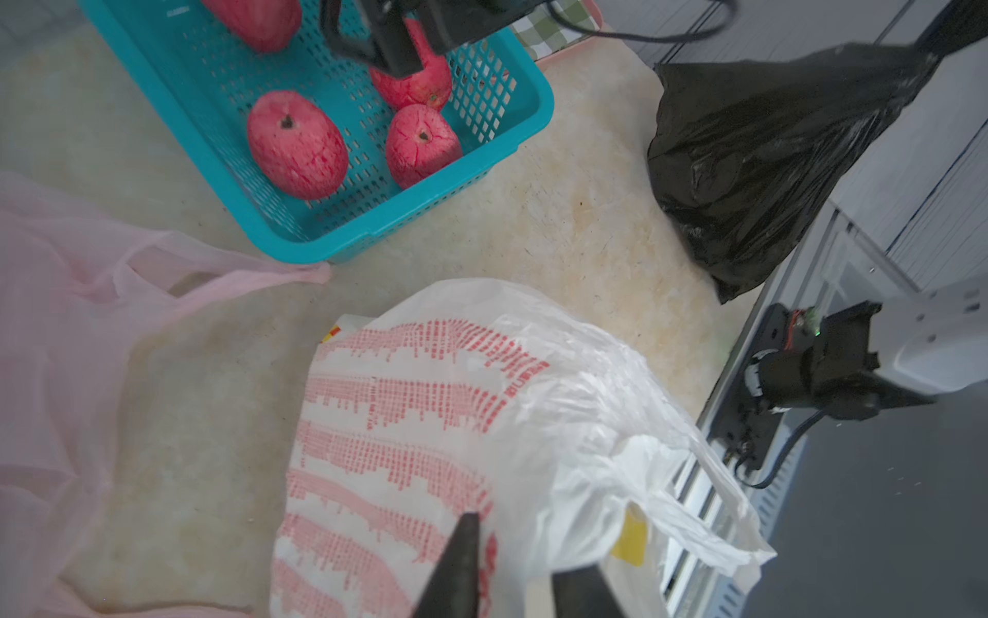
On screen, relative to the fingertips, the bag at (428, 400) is higher.
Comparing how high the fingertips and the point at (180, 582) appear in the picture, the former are higher.
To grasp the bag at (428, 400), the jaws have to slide left.
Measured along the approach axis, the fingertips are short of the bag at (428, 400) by 1.9 inches.
